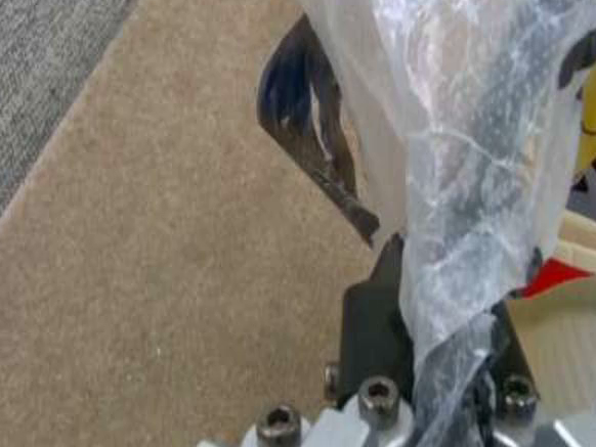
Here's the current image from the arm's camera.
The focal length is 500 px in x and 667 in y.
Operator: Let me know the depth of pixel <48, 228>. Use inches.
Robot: Somewhere near 17.6 in.
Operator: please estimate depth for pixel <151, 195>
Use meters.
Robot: Looks like 0.481 m.
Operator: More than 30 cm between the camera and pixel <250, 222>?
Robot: yep
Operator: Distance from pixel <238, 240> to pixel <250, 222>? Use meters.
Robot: 0.020 m or so.
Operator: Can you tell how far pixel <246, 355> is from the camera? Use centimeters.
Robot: Maybe 43.8 cm.
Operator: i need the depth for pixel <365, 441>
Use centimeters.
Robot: Pixel <365, 441> sits about 8.2 cm away.
